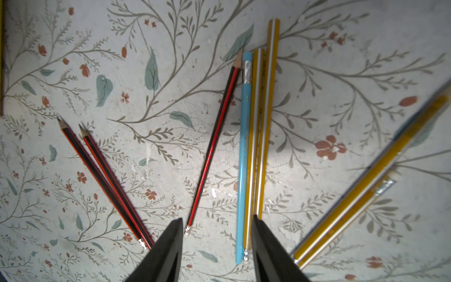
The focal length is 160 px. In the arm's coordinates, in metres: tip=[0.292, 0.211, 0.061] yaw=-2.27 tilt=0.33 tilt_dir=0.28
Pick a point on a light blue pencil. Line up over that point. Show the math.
Light blue pencil: at (243, 158)
Where the gripper would land: (236, 179)
Offset right in the image ~ 0.006 m
Offset up in the image ~ 0.022 m
Image right, in the arm's axes = (cos(yaw), sin(yaw)) = (cos(-2.27), sin(-2.27)) = (-0.644, -0.765)
Image up, in the arm's axes = (-sin(yaw), cos(yaw)) = (0.765, -0.644)
Move = offset right * image right + offset up * image up = 0.006 * (-0.644, -0.765) + 0.022 * (0.765, -0.644) = (0.013, -0.019) m
New position = tip + move = (0.292, 0.211) + (0.013, -0.019) = (0.305, 0.192) m
Length of the move = sqrt(0.013**2 + (-0.019)**2) = 0.023 m
Lined up to begin with (within 0.02 m)? 0.023 >= 0.02, so no
